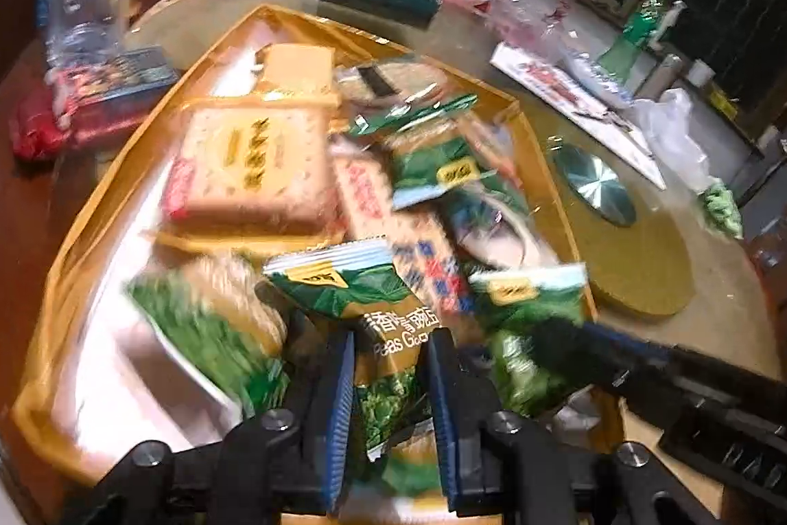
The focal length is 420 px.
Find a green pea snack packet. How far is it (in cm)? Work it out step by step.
Pixel: (352, 282)
Edge pixels: (324, 248), (415, 408)
Apparent span = sqrt((415 - 324)^2 + (408 - 248)^2) = 184 px
Physical span: about 5.6 cm
Depth = focal length * physical span / apparent span = 420 * 5.6 / 184 = 12.8 cm
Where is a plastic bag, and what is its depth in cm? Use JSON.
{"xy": [665, 121], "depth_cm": 63.0}
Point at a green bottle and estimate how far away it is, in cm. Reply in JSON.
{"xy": [619, 59], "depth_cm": 82.3}
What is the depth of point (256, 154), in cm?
16.5
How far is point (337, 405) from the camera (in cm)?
8.9
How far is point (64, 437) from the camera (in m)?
0.09
